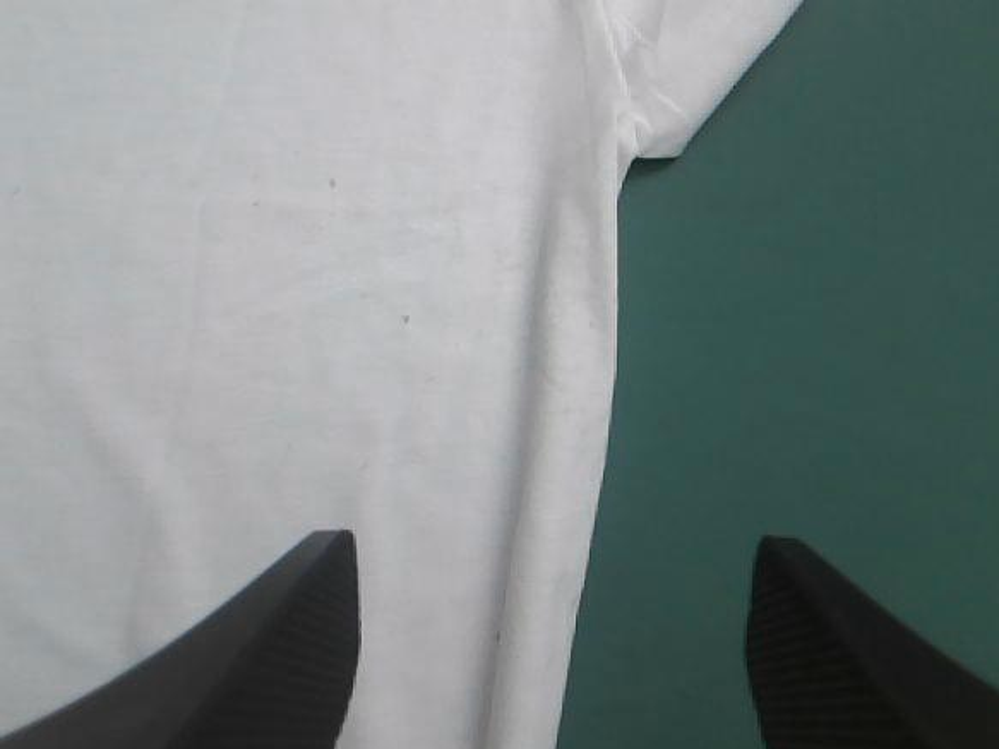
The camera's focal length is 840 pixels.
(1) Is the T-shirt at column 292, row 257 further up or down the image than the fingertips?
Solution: up
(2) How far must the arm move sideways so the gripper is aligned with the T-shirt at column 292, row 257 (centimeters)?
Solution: 8.6 cm left
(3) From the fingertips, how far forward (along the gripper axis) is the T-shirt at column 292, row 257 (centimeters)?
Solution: 17.4 cm
